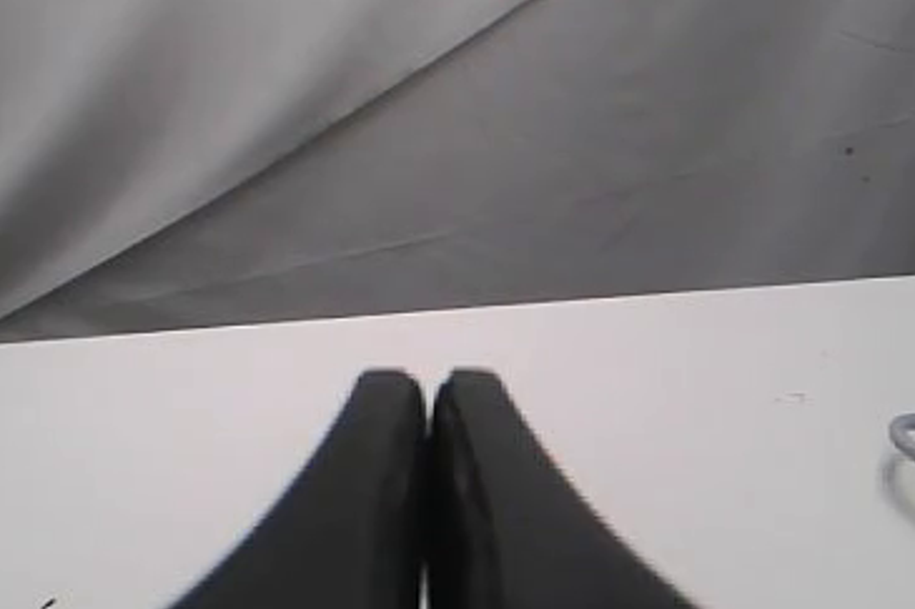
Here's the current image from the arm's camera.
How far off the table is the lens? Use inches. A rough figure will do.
The camera is at 12 inches.

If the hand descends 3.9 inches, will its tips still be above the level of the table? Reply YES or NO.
YES

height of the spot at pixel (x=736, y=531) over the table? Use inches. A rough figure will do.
Its height is 0 inches.

